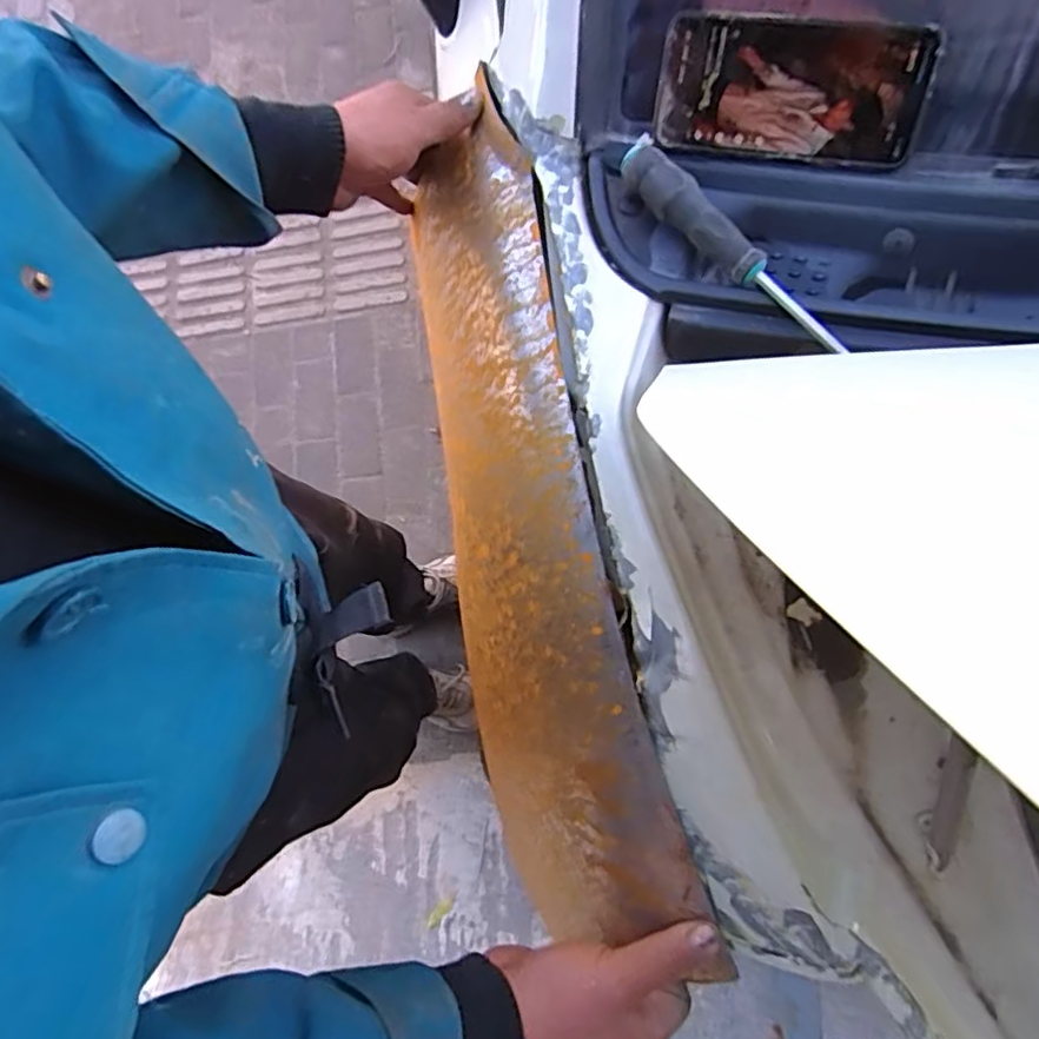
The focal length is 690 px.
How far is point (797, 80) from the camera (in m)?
0.428
